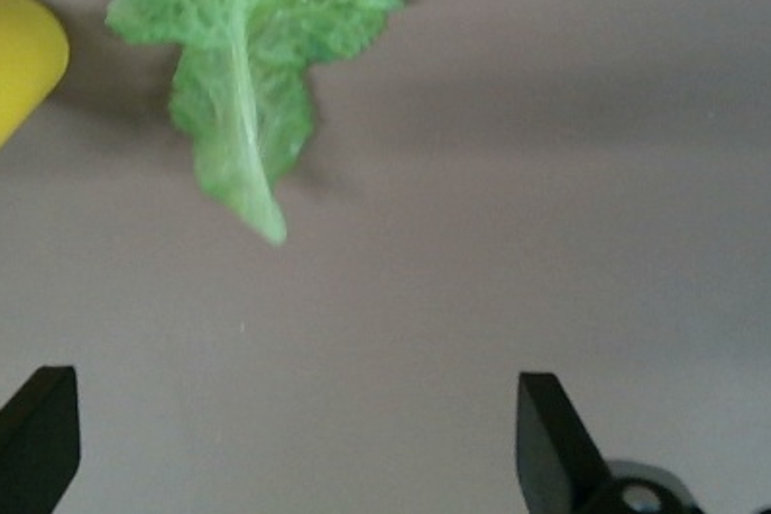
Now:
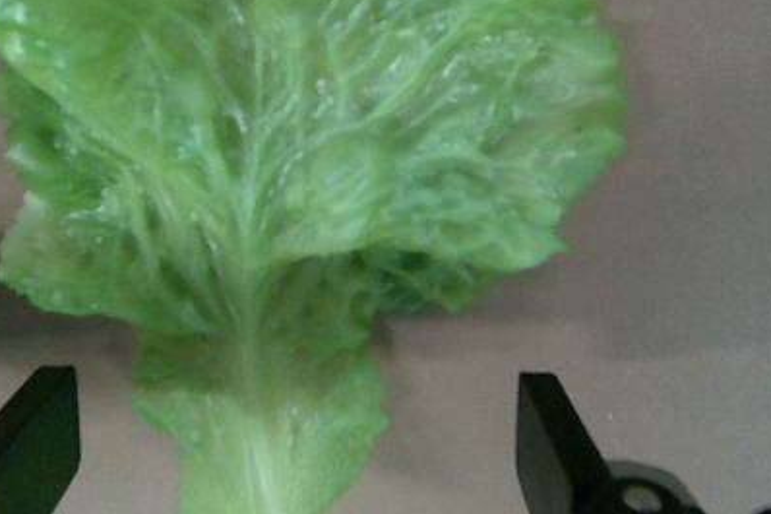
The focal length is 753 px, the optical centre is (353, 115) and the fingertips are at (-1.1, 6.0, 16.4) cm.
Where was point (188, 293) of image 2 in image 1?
[212, 25]
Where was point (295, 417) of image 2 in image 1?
[262, 110]
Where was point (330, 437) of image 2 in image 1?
[281, 127]
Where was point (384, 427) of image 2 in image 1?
[311, 132]
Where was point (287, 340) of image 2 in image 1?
[260, 62]
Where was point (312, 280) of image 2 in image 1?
[275, 32]
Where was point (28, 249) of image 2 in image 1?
[122, 9]
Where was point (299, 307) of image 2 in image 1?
[267, 44]
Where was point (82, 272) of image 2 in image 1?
[152, 21]
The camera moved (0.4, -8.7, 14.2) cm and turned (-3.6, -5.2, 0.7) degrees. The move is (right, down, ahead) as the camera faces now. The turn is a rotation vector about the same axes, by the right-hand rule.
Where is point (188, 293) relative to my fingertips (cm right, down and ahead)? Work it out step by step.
Same point in image 1: (212, 25)
Lens distortion: small
With the camera's turn undone = (212, 25) rotated by (3.6, 5.2, -0.7) degrees = (279, -21)
Shift in y = -21 - 293 = -314 px
Pixels from centre = -21 - 115 = -136 px
Depth = (focal length * move down - pixels from centre * move ahead) / shift = (753 * (-8.7) - (-136) * 14.2) / (-314) = (-6551.1 - (-1931.2)) / (-314) = -4619.9 / (-314) = 14.7 cm
Right of the camera = (x - centre x) * depth / focal length = (188 - 353) * 14.7 / 753 = -3.2 cm
Down from the camera = (y - centre y) * depth / focal length = (293 - 115) * 14.7 / 753 = 3.5 cm
From the fingertips = (right, down, depth) - fingertips = (-3.2, 3.5, 14.7) - (-1.1, 6.0, 16.4) = (-2.1, -2.5, -1.7) cm
Between the fingers? no
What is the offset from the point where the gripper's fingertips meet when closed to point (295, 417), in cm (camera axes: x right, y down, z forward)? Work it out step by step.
Same point in image 1: (262, 110)
Lens distortion: small
With the camera's turn undone = (262, 110) rotated by (3.6, 5.2, -0.7) degrees = (330, 63)
Shift in y = 63 - 417 = -354 px
Pixels from centre = 63 - 115 = -52 px
Depth = (focal length * move down - pixels from centre * move ahead) / shift = (753 * (-8.7) - (-52) * 14.2) / (-354) = (-6551.1 - (-738.4)) / (-354) = -5812.7 / (-354) = 16.4 cm
Right of the camera = (x - centre x) * depth / focal length = (295 - 353) * 16.4 / 753 = -1.3 cm
Down from the camera = (y - centre y) * depth / focal length = (417 - 115) * 16.4 / 753 = 6.6 cm
From the fingertips = (right, down, depth) - fingertips = (-1.3, 6.6, 16.4) - (-1.1, 6.0, 16.4) = (-0.2, 0.6, 0.0) cm
Between the fingers? yes
